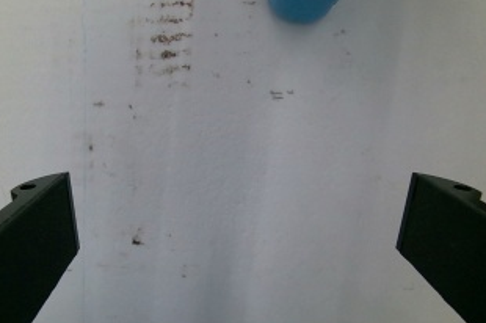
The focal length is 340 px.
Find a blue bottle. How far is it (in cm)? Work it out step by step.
Pixel: (300, 5)
Edge pixels: (270, 6), (333, 6)
Size in the image = 333 - 270 = 63 px
Physical size ≈ 4.0 cm
Depth = focal length · physical size / size in the image = 340 · 4.0 / 63 = 21.6 cm
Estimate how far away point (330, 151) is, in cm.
23.6
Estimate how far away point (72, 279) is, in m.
0.26
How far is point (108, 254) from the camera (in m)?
0.25
